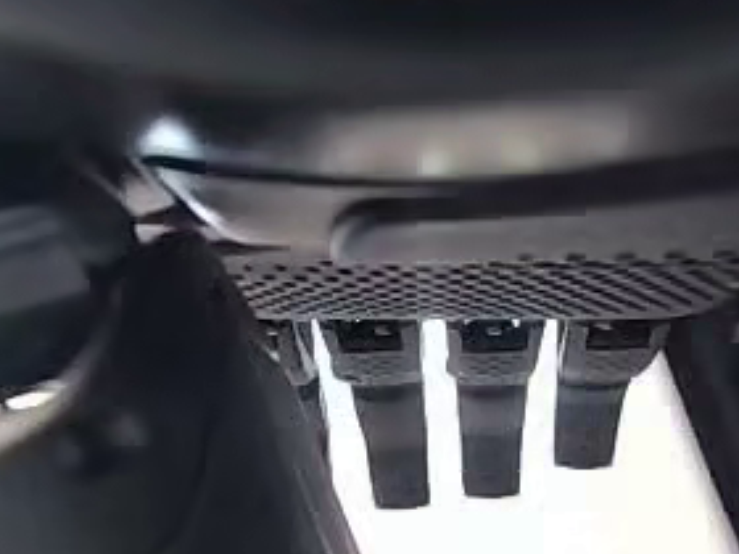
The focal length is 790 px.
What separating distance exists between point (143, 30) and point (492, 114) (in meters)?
0.021

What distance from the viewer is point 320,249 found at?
0.063 m

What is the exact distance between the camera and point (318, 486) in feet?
0.211

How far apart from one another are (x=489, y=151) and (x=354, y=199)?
0.034ft

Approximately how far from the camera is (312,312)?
9.9 cm

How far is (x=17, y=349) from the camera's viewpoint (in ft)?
0.181

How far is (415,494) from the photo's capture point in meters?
0.167

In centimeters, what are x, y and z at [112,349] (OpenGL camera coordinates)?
(-1.6, -0.5, -5.3)

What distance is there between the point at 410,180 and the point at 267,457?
0.073 ft

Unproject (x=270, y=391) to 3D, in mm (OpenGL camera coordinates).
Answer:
(-8, -9, -61)

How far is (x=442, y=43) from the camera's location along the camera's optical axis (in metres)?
0.049

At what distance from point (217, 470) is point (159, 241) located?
17 mm

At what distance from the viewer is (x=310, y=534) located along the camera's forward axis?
0.061 metres

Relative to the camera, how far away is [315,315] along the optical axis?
0.339 feet

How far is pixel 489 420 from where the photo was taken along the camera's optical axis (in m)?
0.157

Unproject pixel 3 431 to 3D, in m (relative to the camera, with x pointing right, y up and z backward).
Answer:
(-0.022, -0.009, -0.049)

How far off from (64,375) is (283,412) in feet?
0.052

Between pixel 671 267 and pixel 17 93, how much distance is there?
0.184ft
